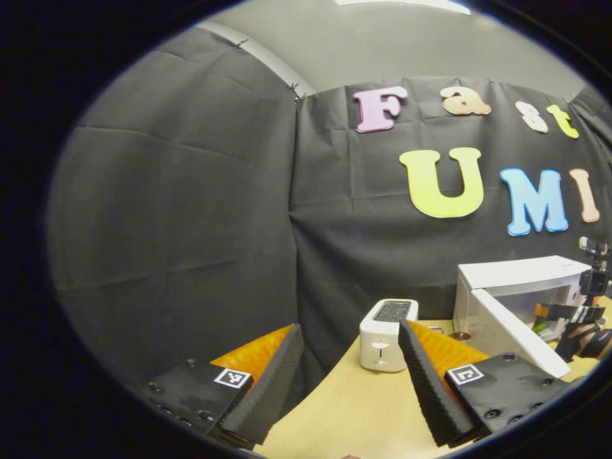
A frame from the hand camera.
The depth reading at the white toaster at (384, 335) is 38 cm.
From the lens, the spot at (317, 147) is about 95 cm away.
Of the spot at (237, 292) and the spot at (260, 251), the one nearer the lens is the spot at (237, 292).
